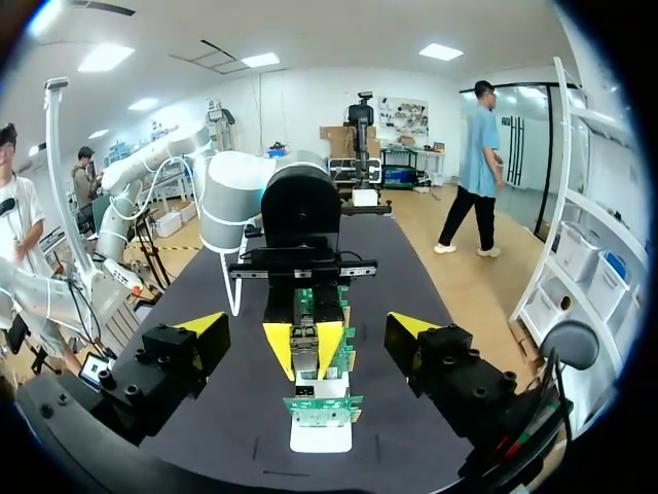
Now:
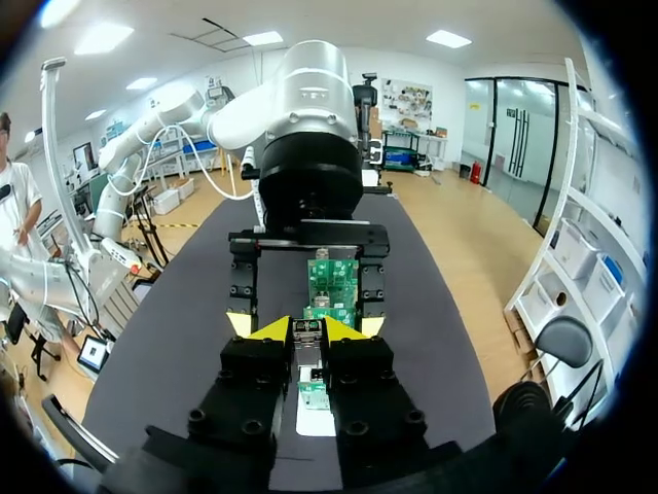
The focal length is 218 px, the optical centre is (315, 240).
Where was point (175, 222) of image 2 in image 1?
[177, 245]
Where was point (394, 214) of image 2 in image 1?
[390, 233]
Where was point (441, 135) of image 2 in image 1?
[439, 150]
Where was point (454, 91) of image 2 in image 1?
[450, 104]
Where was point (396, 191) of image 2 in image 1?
[394, 210]
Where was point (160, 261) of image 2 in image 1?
[162, 284]
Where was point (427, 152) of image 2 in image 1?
[425, 168]
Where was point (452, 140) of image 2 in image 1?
[450, 154]
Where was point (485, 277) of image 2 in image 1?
[488, 289]
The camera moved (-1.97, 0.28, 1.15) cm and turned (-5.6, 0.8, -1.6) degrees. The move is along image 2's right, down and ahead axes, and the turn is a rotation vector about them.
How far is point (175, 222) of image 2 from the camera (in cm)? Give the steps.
Same point in image 1: (177, 245)
Lens distortion: too large to triangulate
Estimated depth ≈ 235.7 cm
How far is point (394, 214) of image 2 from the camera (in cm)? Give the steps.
Same point in image 1: (390, 233)
Lens distortion: small
With the camera's turn undone = (390, 233) rotated by (5.6, -0.8, 1.6) degrees = (388, 214)
Shift in x = 388 - 394 = -6 px, too small to triangulate
Estimated depth ≈ 66.9 cm
